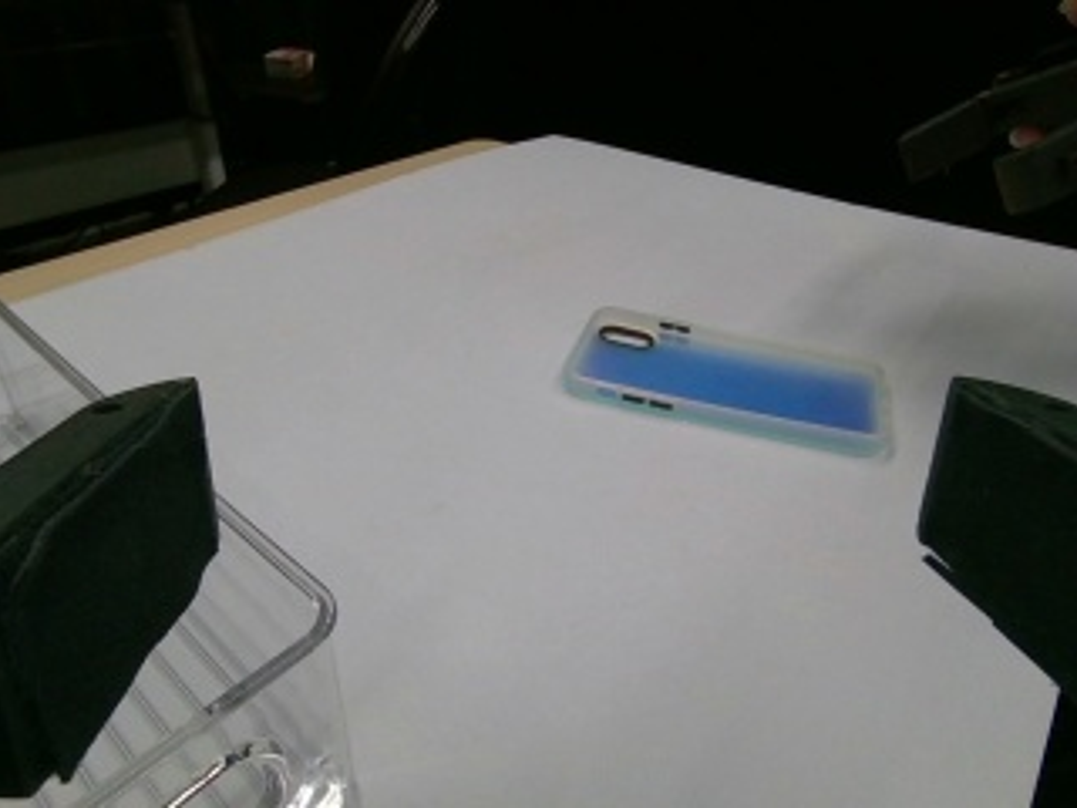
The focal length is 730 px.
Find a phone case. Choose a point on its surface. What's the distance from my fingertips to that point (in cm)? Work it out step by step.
Where the fingertips would meet: pixel (585, 416), depth ≈ 11.2 cm
Phone case: pixel (657, 365), depth ≈ 37.3 cm
Ahead = object depth − fingertip depth = 37.3 − 11.2 = 26.1 cm
Right of the fingertips ≈ 6.0 cm
Down from the fingertips ≈ -2.2 cm
Distance = √(ahead² + right² + down²) = √(26.1² + 6.0² + (-2.2)²) = 26.9 cm
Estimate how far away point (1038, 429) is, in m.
0.08
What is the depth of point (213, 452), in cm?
30.5
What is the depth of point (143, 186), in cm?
172.2
